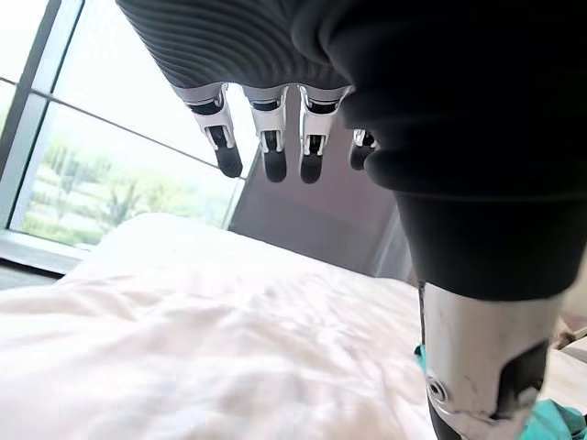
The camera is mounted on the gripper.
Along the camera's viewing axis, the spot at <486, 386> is 7.1 centimeters out.
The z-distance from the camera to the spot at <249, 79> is 8.7 centimeters.
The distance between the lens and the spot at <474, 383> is 7.3 centimeters.
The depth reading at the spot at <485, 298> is 6.5 centimeters.
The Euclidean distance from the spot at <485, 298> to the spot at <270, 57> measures 8.3 centimeters.
